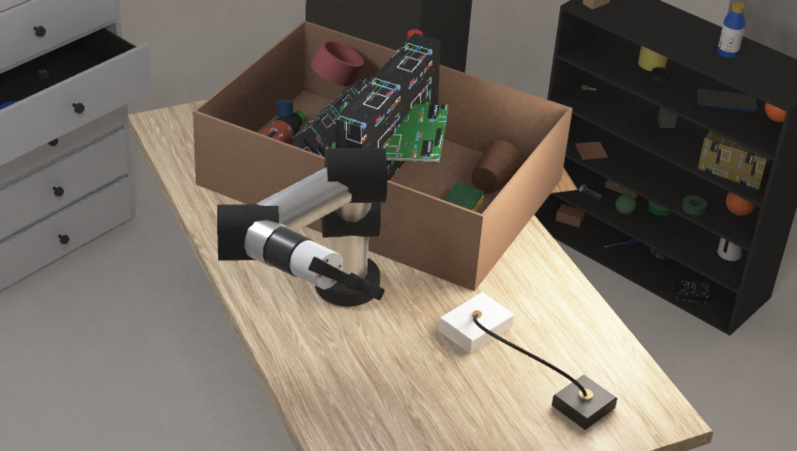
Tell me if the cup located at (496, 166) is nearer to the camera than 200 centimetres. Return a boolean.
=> false
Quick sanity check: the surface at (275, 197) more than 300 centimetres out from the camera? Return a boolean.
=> false
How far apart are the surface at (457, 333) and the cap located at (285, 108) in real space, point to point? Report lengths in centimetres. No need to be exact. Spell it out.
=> sixty-eight centimetres
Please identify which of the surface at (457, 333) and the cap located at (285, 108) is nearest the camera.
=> the surface at (457, 333)
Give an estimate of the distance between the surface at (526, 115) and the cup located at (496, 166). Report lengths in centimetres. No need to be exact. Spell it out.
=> thirteen centimetres
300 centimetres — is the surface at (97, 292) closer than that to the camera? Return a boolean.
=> false
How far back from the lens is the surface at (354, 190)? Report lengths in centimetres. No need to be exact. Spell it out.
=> two hundred twenty-seven centimetres
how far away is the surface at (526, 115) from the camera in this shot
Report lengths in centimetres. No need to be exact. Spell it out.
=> two hundred seventy-seven centimetres
